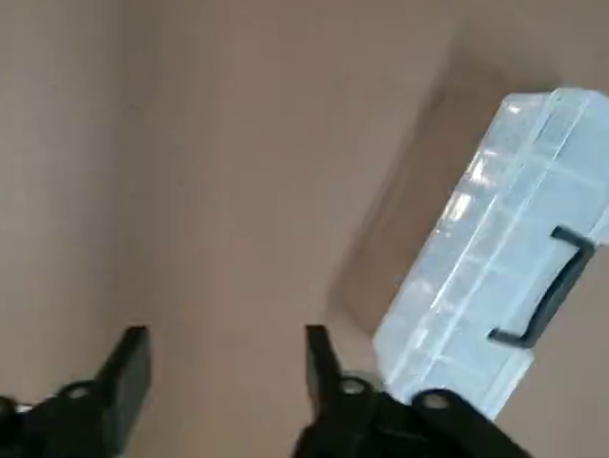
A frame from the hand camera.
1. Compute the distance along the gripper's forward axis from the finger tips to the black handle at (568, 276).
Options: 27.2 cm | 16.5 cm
27.2 cm
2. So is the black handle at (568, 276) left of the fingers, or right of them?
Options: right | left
right
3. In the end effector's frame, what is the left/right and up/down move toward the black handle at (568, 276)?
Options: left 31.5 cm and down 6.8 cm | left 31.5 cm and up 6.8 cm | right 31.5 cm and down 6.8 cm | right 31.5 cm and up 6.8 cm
right 31.5 cm and down 6.8 cm
